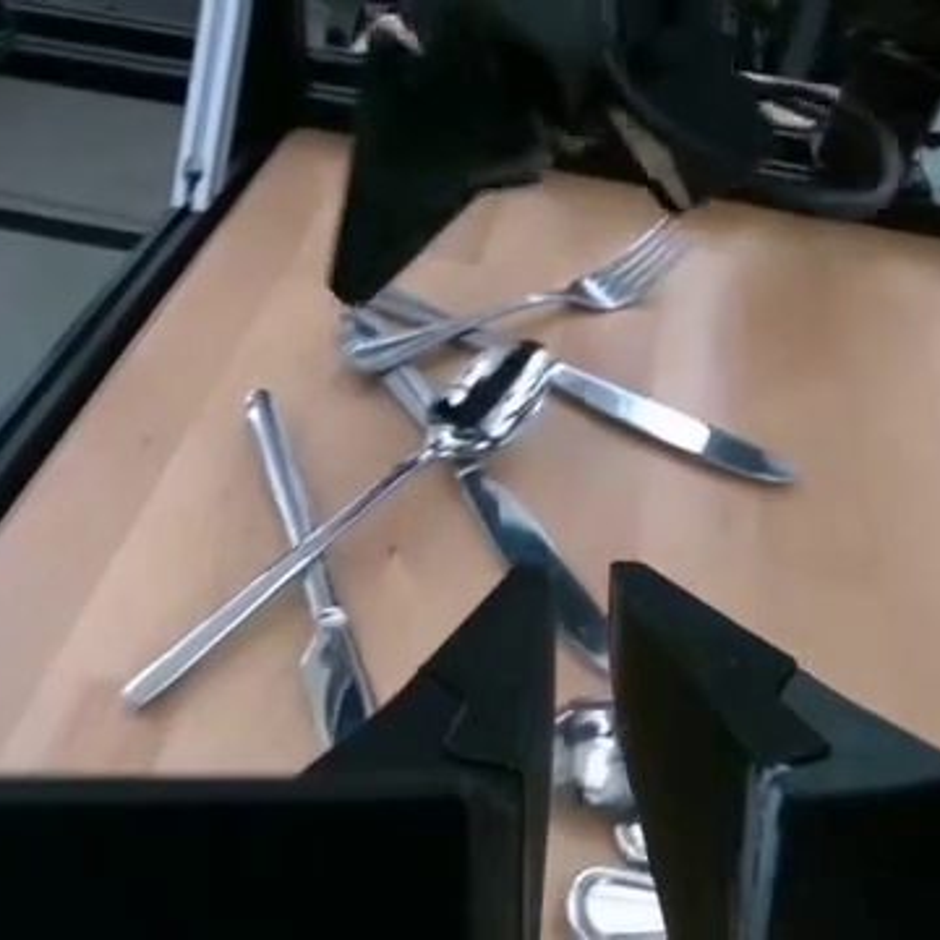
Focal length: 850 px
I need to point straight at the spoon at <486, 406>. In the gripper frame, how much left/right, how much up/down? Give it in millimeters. 17 mm to the left / 47 mm down
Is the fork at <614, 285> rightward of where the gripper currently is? Yes
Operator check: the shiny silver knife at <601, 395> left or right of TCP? Right
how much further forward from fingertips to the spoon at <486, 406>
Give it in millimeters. 249 mm
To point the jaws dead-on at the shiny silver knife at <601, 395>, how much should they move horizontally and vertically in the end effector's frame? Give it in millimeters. 34 mm to the right / 48 mm down
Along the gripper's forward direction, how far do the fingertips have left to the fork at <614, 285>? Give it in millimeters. 349 mm
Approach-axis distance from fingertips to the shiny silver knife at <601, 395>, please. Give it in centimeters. 26.8 cm
